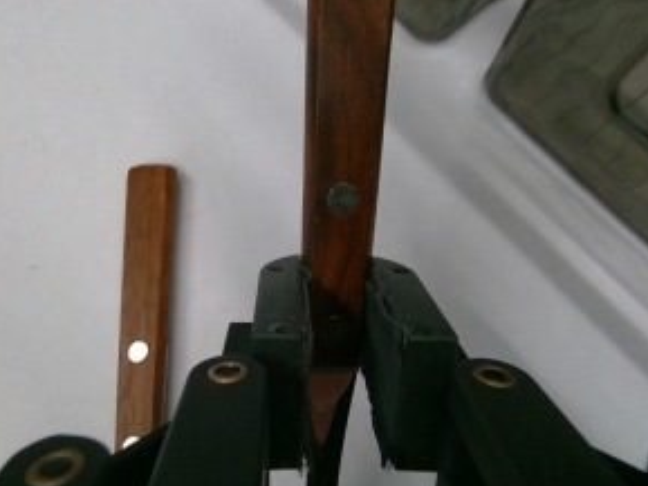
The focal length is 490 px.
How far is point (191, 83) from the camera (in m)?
0.178
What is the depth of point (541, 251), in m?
0.151
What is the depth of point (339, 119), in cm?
7.8
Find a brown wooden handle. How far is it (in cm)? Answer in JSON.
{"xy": [151, 182], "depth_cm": 15.7}
